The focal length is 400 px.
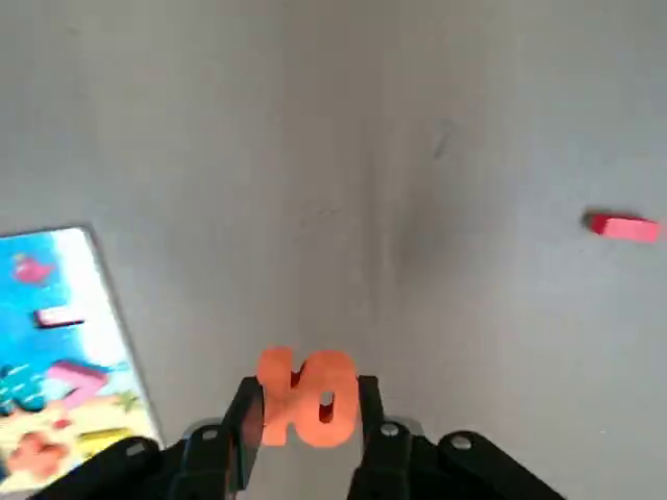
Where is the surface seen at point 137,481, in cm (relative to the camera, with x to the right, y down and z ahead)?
(-4.8, 5.5, 9.6)

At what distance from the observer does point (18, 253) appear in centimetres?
24.4

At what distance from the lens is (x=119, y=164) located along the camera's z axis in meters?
0.232

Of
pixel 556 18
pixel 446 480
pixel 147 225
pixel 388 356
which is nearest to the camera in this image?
pixel 446 480

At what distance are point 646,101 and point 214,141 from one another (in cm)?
24.0

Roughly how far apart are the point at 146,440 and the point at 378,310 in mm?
169

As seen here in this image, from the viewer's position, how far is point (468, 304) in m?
0.253

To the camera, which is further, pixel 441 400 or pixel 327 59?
pixel 441 400

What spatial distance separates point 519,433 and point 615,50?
24.5cm

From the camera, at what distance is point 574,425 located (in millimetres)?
277

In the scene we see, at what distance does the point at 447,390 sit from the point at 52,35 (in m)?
0.313

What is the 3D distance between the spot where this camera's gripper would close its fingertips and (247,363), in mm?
124

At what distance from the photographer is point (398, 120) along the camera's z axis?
0.732ft

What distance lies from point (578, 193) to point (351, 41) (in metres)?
0.155

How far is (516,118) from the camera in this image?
222 mm

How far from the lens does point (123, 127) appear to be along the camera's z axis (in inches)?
8.92

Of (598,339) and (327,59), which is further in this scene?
(598,339)

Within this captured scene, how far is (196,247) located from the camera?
246 millimetres

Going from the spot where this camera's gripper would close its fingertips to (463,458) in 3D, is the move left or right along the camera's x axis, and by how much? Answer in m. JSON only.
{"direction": "right", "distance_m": 0.039}

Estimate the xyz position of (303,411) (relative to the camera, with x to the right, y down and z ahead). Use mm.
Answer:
(-11, 59, 147)

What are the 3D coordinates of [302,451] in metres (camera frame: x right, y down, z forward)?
(-0.023, 0.142, 0.286)

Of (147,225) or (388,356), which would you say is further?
(388,356)

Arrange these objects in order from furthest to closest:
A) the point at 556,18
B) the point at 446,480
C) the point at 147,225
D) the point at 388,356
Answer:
the point at 388,356, the point at 147,225, the point at 556,18, the point at 446,480

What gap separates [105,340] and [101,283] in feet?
0.127

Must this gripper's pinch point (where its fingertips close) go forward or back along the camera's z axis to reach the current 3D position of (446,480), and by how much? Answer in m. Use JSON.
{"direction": "back", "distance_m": 0.059}

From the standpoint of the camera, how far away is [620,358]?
0.263 m

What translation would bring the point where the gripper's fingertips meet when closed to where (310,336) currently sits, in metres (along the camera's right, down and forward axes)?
(-0.008, 0.000, 0.106)
